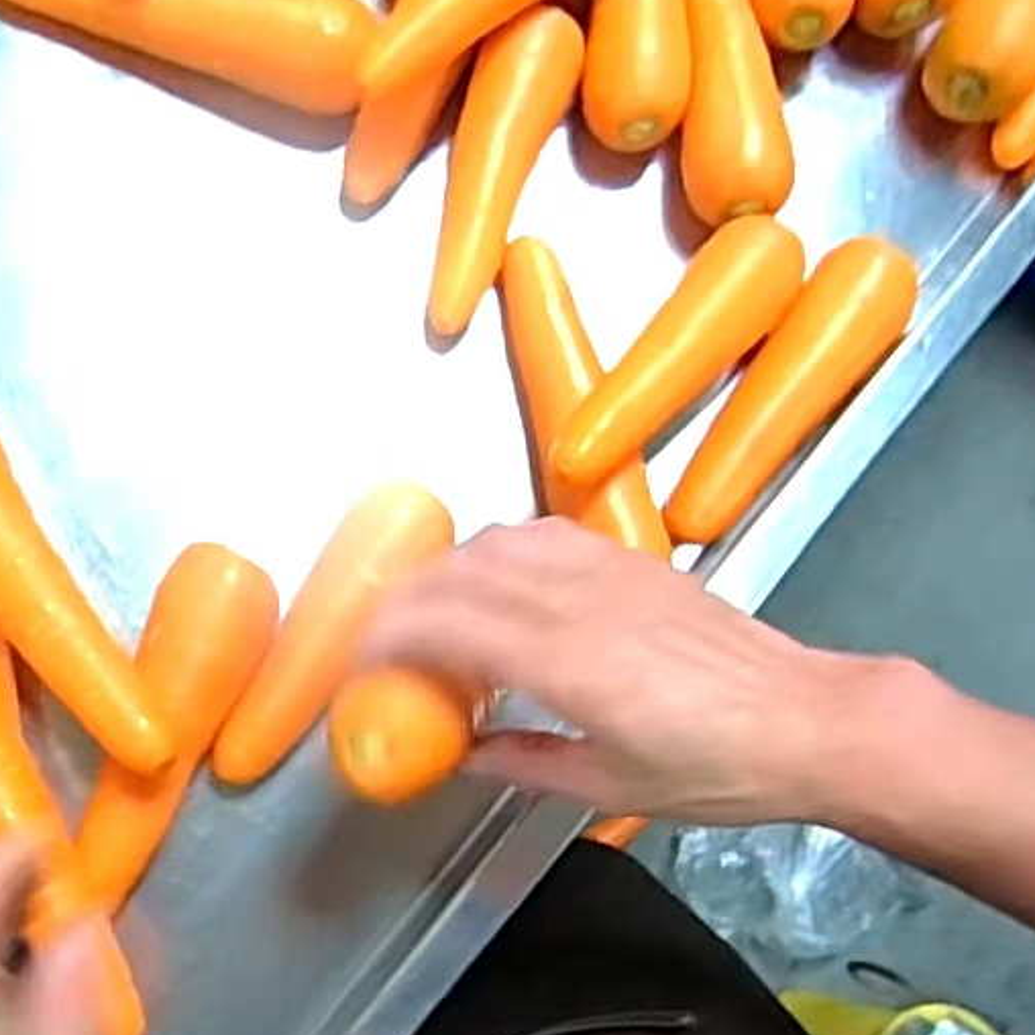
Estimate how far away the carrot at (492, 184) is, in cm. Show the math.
Edges: (549, 6), (443, 345)
Physical span ≈ 15.4 cm
Span in pixels = √((549 - 443)² + (345 - 6)²) = 355 px
Focal length ≈ 1180 px
Distance from the camera = focal length × physical span / span in pixels = 1180 × 15.4 / 355 = 51.2 cm
